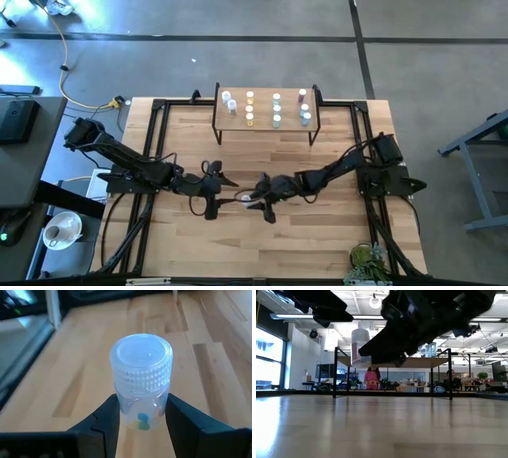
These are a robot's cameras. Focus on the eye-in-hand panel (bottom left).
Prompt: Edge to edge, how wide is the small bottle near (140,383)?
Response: Roughly 3.1 cm.

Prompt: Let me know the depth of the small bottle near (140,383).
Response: Roughly 7.6 cm.

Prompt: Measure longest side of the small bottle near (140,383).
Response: Roughly 5.9 cm.

